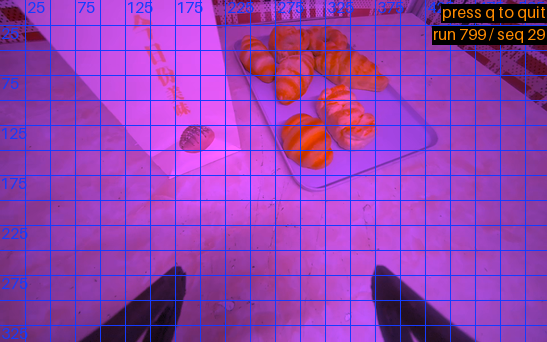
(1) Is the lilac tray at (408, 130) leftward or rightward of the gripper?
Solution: right
